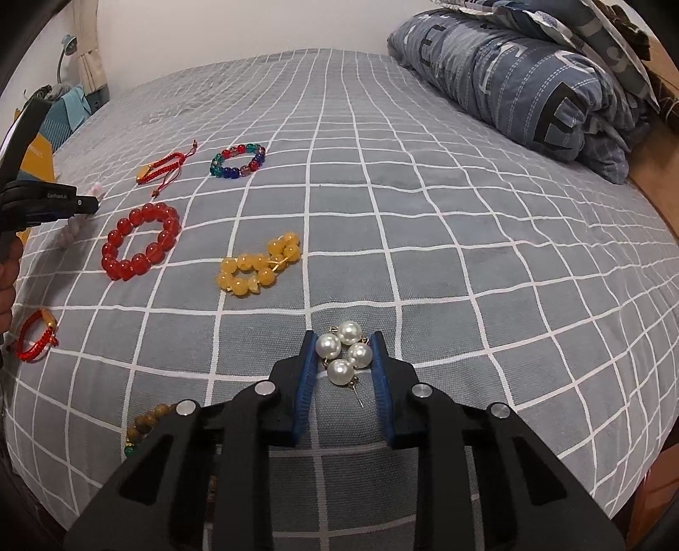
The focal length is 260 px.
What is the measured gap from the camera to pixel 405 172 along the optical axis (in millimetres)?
221

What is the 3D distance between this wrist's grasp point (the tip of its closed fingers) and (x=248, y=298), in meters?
0.059

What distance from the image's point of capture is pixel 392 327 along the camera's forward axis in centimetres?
12.7

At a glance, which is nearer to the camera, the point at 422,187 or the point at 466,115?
the point at 422,187

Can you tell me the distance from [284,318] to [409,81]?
846mm

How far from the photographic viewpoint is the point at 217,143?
0.873 feet

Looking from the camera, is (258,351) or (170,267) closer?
(258,351)

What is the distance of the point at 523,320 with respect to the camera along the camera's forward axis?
0.129 metres

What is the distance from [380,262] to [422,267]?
26mm

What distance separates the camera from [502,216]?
0.616 ft

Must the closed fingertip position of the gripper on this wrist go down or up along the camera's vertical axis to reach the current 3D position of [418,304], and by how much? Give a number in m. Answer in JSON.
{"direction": "up", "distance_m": 0.021}

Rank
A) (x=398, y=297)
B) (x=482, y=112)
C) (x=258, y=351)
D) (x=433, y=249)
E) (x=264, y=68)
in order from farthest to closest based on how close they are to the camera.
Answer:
(x=264, y=68) > (x=482, y=112) > (x=433, y=249) > (x=398, y=297) > (x=258, y=351)

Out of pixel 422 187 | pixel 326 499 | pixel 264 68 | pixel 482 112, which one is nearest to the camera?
pixel 326 499

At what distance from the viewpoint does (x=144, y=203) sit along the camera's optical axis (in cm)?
18.3

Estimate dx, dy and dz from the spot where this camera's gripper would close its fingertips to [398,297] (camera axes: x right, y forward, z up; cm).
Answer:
(2.7, 0.9, 2.5)

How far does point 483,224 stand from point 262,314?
169 mm

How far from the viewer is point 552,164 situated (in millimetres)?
296

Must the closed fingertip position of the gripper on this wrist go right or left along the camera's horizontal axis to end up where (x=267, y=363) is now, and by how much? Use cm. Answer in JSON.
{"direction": "left", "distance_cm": 3.8}

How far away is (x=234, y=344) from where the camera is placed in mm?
116

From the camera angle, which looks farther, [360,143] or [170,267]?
[360,143]

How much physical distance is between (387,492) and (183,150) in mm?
385

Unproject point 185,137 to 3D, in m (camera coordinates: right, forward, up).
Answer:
(-0.243, 0.299, 0.208)

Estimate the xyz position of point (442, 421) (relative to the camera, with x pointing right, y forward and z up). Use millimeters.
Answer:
(25, 58, -38)

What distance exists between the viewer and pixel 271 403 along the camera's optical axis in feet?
0.225

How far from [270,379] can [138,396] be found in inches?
3.24

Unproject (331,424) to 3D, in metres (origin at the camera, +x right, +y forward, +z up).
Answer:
(-0.006, 0.095, -0.061)

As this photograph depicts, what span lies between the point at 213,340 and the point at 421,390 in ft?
0.330
